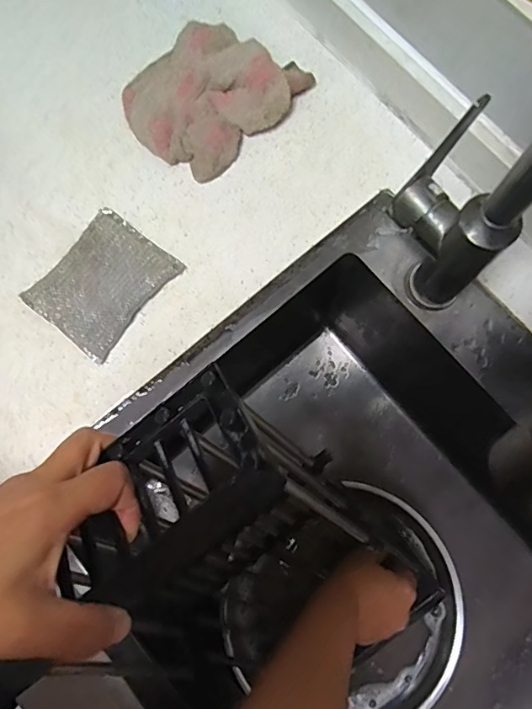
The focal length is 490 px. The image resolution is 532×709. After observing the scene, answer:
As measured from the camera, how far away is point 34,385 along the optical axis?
1.351 ft

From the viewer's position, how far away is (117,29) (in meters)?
0.48

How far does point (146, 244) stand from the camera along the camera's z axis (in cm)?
42.7

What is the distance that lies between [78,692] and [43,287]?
0.31m

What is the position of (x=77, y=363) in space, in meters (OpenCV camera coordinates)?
(-0.161, 0.008, 0.414)

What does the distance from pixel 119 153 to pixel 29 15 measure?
17.4 cm

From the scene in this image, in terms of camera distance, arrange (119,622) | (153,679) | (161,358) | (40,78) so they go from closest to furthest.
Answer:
(119,622) → (153,679) → (161,358) → (40,78)

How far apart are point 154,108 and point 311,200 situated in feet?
0.54

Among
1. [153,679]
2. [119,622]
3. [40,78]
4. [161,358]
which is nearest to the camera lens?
[119,622]

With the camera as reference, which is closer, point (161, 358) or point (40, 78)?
point (161, 358)

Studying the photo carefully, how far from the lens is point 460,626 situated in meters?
0.50

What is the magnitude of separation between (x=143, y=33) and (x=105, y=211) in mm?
193

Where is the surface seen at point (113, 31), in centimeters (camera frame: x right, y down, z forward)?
(-15.1, -31.9, 48.0)

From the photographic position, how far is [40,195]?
1.428 ft

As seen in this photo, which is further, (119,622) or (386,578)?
(386,578)

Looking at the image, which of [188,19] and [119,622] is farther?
[188,19]

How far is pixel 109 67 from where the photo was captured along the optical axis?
1.533 feet

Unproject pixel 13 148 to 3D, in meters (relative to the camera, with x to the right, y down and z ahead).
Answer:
(-0.232, -0.189, 0.445)

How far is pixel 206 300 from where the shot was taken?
1.400 ft

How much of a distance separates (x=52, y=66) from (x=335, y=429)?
0.50 m

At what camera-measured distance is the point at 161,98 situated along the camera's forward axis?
442 mm

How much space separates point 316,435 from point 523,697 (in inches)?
14.89

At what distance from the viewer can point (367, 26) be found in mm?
436
